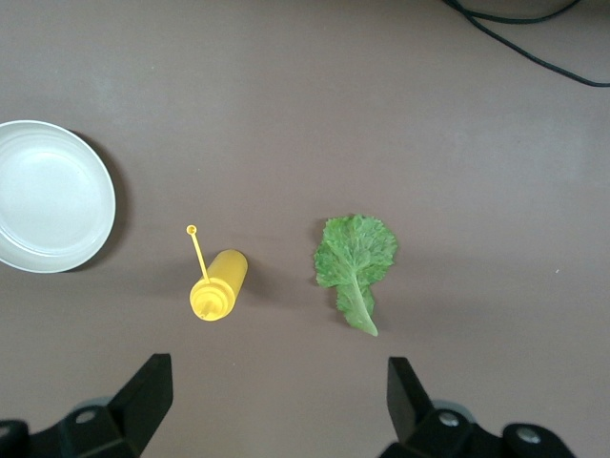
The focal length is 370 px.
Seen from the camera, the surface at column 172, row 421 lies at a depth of 56.8 cm.
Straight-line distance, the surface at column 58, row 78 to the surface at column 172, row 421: 51.5 cm.
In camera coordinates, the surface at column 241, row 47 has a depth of 48.0 cm.
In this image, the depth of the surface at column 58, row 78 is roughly 47.5 cm.
